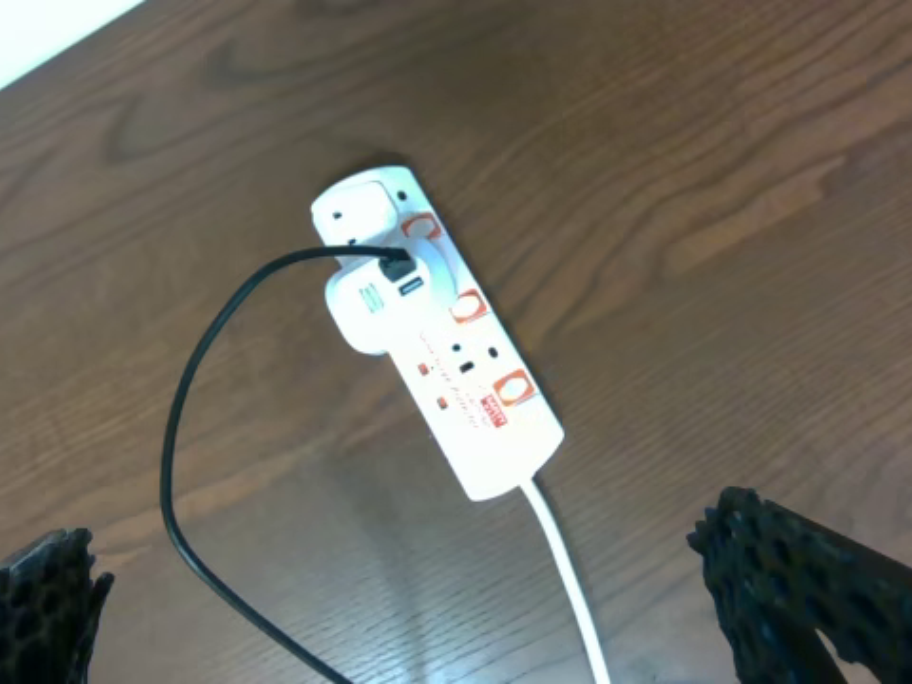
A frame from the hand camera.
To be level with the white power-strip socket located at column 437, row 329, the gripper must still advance 26 cm.
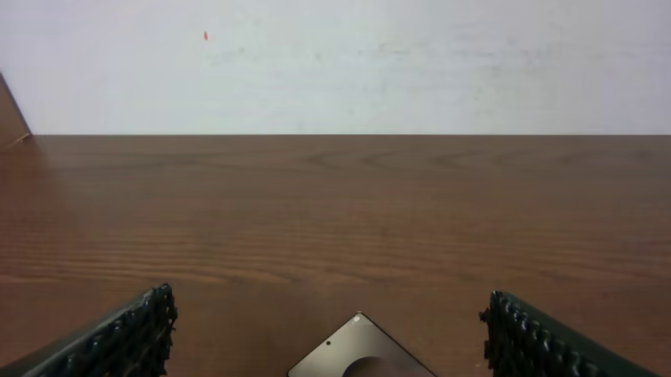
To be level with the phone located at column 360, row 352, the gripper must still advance 10 cm.
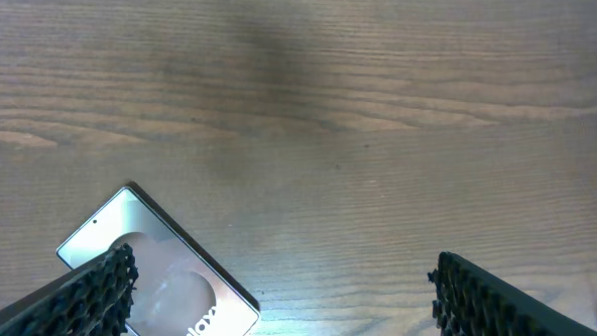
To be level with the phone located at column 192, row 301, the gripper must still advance 12 cm.
